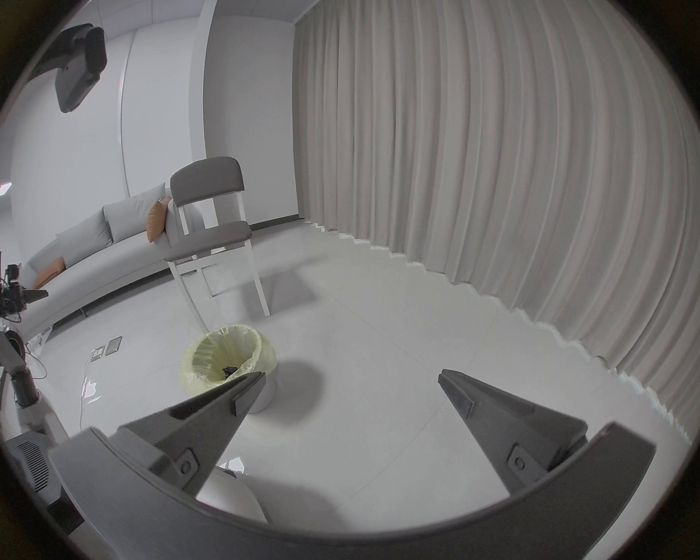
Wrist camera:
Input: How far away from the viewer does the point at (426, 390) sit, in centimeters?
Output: 58.6
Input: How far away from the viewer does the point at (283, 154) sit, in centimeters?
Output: 209.3
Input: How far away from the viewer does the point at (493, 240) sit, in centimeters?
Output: 87.8
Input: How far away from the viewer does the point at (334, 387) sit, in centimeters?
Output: 61.5
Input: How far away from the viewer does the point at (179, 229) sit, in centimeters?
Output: 114.0
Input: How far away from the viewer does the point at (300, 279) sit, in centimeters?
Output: 123.9
